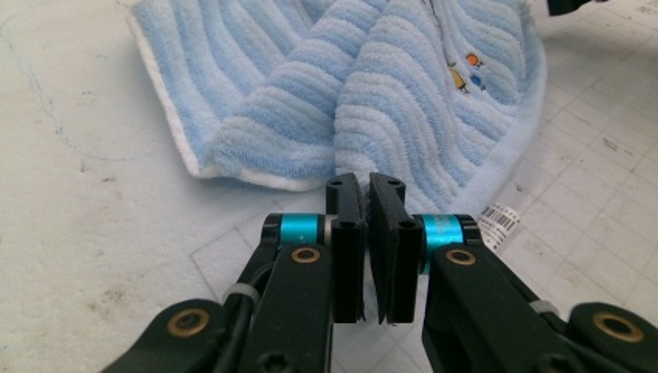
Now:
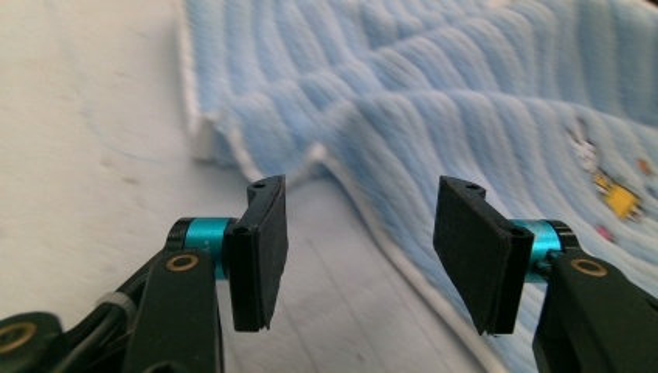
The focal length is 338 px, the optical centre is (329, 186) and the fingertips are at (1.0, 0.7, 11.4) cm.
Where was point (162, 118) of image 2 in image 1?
[129, 124]
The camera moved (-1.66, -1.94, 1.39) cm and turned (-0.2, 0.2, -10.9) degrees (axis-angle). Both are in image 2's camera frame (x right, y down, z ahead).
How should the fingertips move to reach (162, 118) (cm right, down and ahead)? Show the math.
Same point in image 1: (129, 124)
Lens distortion: small
Without the rotation = (129, 124) rotated by (0.2, -0.2, 10.9) degrees = (143, 86)
Parallax in y = 86 - 118 = -32 px
Pixels from centre = 86 - 186 = -100 px
Depth = (focal length · move down - pixels from centre · move ahead) / parallax = (338 · (-1.94) - (-100) · 1.39) / (-32) = (-655.72 - (-139)) / (-32) = -516.72 / (-32) = 16.1 cm
Right of the camera = (x - centre x) · depth / focal length = (162 - 329) · 16.1 / 338 = -8.0 cm
Down from the camera = (y - centre y) · depth / focal length = (118 - 186) · 16.1 / 338 = -3.2 cm
Offset = (right, down, depth) - fingertips = (-8.0, -3.2, 16.1) - (1.0, 0.7, 11.4) = (-9.0, -3.9, 4.7) cm
Between the fingers? no
